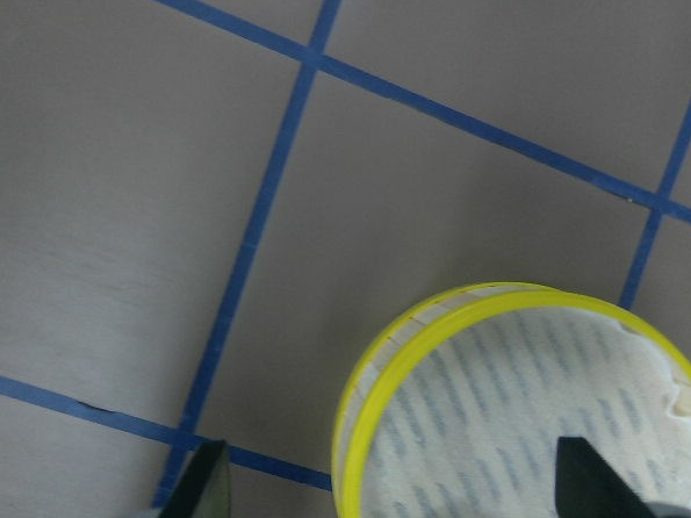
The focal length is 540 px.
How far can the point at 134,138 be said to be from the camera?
310 mm

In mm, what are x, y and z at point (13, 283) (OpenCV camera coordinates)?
(-188, 14, 304)

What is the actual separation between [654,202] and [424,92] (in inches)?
6.74

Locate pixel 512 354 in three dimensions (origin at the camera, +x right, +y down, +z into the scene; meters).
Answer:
(0.096, 0.055, 0.308)

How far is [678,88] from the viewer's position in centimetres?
35.4

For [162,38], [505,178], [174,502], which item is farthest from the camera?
[505,178]

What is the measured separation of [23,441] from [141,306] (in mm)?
101

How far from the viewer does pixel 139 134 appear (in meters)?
0.31

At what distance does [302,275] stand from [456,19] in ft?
0.61

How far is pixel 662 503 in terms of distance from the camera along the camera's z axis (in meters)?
0.32

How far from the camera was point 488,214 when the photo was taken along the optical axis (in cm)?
34.0

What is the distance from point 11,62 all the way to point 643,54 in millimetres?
387

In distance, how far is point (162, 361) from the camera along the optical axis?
317mm

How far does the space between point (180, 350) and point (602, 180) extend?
287 mm

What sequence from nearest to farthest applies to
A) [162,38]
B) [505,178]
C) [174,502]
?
[174,502]
[162,38]
[505,178]

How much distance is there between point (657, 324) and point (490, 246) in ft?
0.42

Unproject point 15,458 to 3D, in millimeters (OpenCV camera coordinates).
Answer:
(-189, 114, 307)

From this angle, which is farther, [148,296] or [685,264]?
[685,264]

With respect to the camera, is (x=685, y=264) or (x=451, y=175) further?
(x=685, y=264)

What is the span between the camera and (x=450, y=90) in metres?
0.33

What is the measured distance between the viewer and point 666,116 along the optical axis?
0.35 metres

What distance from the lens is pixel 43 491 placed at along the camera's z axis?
0.31m
